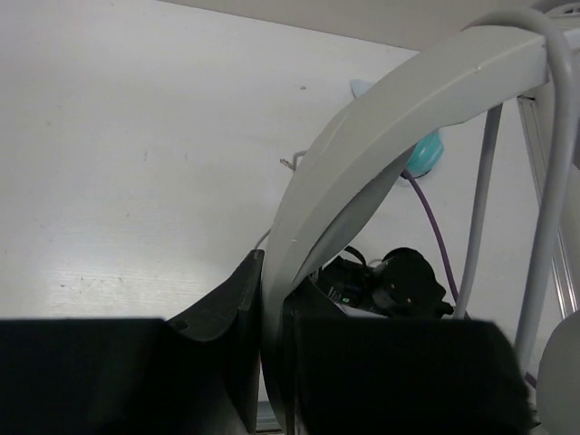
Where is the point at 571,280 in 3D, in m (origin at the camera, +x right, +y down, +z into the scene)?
(0.579, 0.123, 0.724)

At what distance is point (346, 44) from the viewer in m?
0.744

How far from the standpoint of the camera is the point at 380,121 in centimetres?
7.8

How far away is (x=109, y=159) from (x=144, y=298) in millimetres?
227

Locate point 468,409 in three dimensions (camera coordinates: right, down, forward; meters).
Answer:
(0.015, 0.016, 0.029)

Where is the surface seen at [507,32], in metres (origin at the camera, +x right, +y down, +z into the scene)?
(0.046, -0.040, 0.074)

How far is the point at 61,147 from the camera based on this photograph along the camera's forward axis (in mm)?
548

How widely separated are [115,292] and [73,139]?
253 mm

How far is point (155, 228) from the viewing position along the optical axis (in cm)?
55.1

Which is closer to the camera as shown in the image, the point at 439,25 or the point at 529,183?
the point at 439,25

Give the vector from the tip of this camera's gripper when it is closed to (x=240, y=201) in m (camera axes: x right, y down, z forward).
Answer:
(-0.077, -0.049, 0.447)

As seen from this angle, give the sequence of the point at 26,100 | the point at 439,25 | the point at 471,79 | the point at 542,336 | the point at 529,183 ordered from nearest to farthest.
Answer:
the point at 471,79 < the point at 26,100 < the point at 542,336 < the point at 439,25 < the point at 529,183

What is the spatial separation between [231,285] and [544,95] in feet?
3.437

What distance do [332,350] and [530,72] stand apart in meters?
0.070

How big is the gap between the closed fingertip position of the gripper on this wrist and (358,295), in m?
0.302

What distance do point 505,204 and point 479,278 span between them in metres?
0.180

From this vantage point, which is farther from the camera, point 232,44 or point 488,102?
point 232,44

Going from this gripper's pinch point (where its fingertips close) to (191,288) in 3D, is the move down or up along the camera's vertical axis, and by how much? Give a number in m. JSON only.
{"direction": "down", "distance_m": 0.087}

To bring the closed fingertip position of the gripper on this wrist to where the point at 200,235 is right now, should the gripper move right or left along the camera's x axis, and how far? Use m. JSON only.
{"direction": "left", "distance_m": 0.136}

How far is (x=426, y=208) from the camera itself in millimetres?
680

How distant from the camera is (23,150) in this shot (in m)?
0.534

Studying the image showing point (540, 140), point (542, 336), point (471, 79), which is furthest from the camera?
point (540, 140)

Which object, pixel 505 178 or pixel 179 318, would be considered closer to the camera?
pixel 179 318

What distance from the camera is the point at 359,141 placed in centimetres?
7.9

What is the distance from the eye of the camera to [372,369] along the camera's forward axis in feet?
0.102

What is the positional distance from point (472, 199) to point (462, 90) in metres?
0.727

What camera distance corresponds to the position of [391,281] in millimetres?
367
